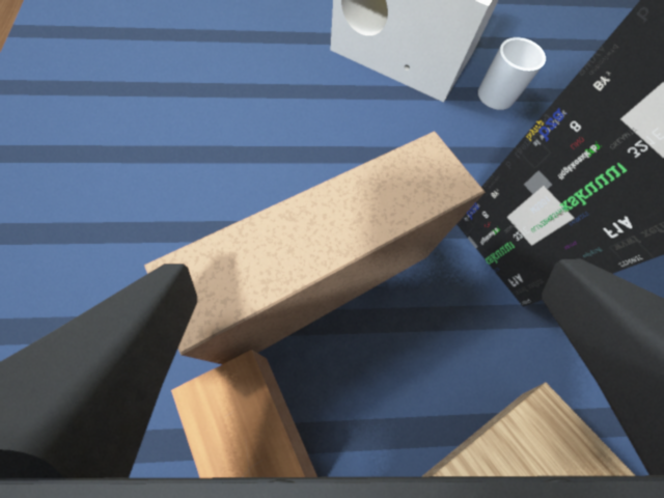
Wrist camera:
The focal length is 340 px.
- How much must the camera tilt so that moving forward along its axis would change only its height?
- 22 deg
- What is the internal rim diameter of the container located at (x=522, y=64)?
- 3 centimeters
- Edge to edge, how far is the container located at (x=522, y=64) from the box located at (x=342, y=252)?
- 12 centimeters
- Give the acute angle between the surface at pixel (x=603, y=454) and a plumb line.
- 76 deg
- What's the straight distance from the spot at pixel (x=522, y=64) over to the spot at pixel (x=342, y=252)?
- 23 centimeters
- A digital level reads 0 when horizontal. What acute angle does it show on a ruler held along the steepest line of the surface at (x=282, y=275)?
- 0 deg
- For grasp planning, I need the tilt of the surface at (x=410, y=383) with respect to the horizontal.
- 0 deg
